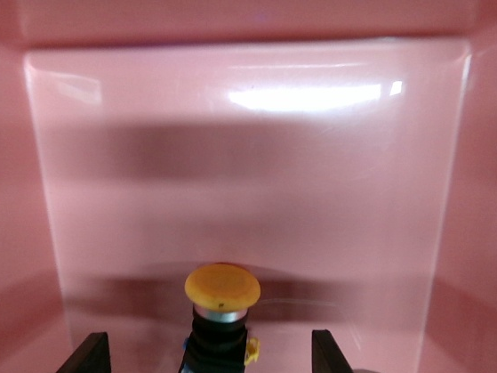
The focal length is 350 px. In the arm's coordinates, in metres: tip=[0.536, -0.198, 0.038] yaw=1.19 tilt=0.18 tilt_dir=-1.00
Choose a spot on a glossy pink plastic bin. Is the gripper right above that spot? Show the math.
Glossy pink plastic bin: pixel (322, 146)
Going straight down, the gripper lands at: (215, 326)
Gap right in the image ≈ 0.053 m
Gap up in the image ≈ 0.088 m
Image right, in the arm's axes = (cos(yaw), sin(yaw)) = (cos(1.19), sin(1.19)) = (0.372, 0.928)
Image up, in the arm's axes = (-sin(yaw), cos(yaw)) = (-0.928, 0.372)
Move = gap right × image right + gap up × image up = 0.053 × (0.372, 0.928) + 0.088 × (-0.928, 0.372) = (-0.062, 0.082) m
Target = tip + move = (0.536, -0.198) + (-0.062, 0.082) = (0.474, -0.116) m
Distance to move = √((-0.062)² + 0.082²) = 0.103 m
Lined up (within 0.02 m)? 0.103 ≥ 0.02, so no
